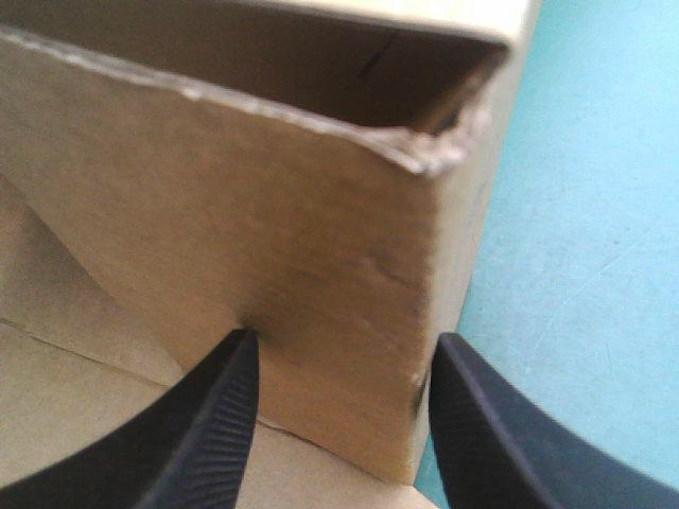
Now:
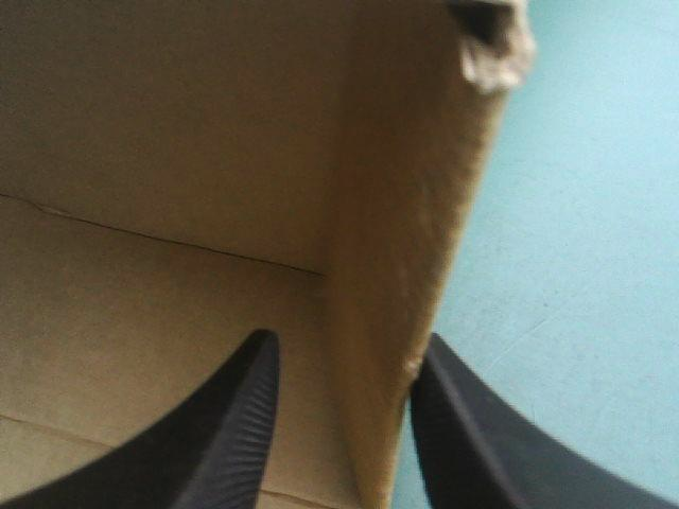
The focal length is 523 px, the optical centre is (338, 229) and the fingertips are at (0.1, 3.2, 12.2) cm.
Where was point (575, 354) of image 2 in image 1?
[651, 290]
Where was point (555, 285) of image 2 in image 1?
[625, 222]
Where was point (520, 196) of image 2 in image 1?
[582, 134]
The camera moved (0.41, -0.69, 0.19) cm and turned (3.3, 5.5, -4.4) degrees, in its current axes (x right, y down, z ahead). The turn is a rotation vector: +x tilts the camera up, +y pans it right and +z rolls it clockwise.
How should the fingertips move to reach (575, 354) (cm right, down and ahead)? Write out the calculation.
In image 1: (651, 290)
Lens distortion: small
With the camera's turn undone = (651, 290) rotated by (-3.3, -5.5, 4.4) degrees = (583, 338)
Disparity in y = 338 − 354 = -16 px
Pixels from centre = 338 − 229 = 109 px
Depth = (focal length × move down − pixels from centre × move ahead) / disparity = (523 × (-0.69) − 109 × 0.19) / (-16) = (-360.87 − 20.71) / (-16) = -381.58 / (-16) = 23.8 cm
Right of the camera = (x − centre x) × depth / focal length = (575 − 338) × 23.8 / 523 = 10.8 cm
Down from the camera = (y − centre y) × depth / focal length = (354 − 229) × 23.8 / 523 = 5.7 cm
Offset = (right, down, depth) − fingertips = (10.8, 5.7, 23.8) − (0.1, 3.2, 12.2) = (10.7, 2.5, 11.6) cm
If I closed now, would that point be between the fingertips? no
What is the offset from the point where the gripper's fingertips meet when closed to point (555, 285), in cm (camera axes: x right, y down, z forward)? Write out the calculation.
In image 1: (625, 222)
Lens distortion: small
With the camera's turn undone = (625, 222) rotated by (-3.3, -5.5, 4.4) degrees = (562, 271)
Disparity in y = 271 − 285 = -14 px
Pixels from centre = 271 − 229 = 42 px
Depth = (focal length × move down − pixels from centre × move ahead) / disparity = (523 × (-0.69) − 42 × 0.19) / (-14) = (-360.87 − 7.98) / (-14) = -368.85 / (-14) = 26.3 cm
Right of the camera = (x − centre x) × depth / focal length = (555 − 338) × 26.3 / 523 = 10.9 cm
Down from the camera = (y − centre y) × depth / focal length = (285 − 229) × 26.3 / 523 = 2.8 cm
Offset = (right, down, depth) − fingertips = (10.9, 2.8, 26.3) − (0.1, 3.2, 12.2) = (10.8, -0.4, 14.1) cm
If I closed now, would that point be between the fingertips? no
